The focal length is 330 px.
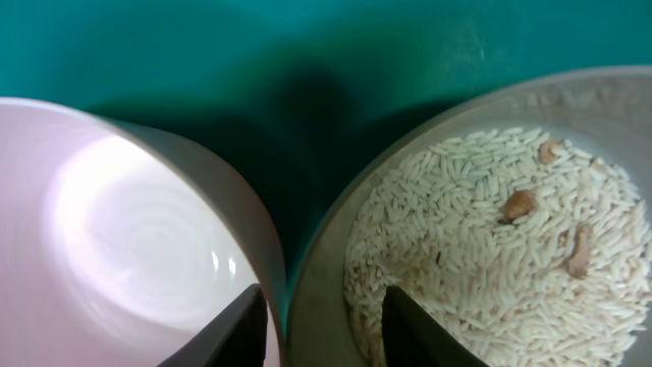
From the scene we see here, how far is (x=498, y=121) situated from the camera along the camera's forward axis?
0.314 ft

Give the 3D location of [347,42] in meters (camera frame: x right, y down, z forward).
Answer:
(0.008, -0.044, 0.104)

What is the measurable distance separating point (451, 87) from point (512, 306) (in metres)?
0.07

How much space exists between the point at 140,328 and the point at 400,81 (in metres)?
0.14

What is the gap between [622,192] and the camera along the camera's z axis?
98mm

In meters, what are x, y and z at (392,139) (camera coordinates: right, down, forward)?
(0.023, -0.014, 0.109)

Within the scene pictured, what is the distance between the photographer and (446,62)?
0.334 feet

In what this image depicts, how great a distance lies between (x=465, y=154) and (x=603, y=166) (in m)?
0.04

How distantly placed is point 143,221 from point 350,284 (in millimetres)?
78

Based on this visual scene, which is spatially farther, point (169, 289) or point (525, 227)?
point (169, 289)

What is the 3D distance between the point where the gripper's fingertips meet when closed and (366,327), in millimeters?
31

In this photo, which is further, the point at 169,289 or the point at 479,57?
the point at 169,289

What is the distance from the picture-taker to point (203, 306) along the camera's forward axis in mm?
127

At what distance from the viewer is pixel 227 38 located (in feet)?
0.35

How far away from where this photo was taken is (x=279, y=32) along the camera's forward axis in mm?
105

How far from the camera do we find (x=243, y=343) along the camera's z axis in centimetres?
7.3

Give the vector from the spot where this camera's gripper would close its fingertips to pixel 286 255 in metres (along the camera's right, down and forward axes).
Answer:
(-0.013, -0.008, 0.028)

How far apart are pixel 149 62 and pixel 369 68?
75 millimetres

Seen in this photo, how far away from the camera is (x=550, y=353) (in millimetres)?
112

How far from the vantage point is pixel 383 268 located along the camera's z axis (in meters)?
0.11

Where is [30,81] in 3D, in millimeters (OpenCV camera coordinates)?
(-106, -37, 119)

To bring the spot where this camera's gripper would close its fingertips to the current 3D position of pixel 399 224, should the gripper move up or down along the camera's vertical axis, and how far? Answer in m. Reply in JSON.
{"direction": "up", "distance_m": 0.021}

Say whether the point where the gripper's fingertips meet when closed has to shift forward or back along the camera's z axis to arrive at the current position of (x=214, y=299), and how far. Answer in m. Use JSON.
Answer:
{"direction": "forward", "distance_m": 0.031}

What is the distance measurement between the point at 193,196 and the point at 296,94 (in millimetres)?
51
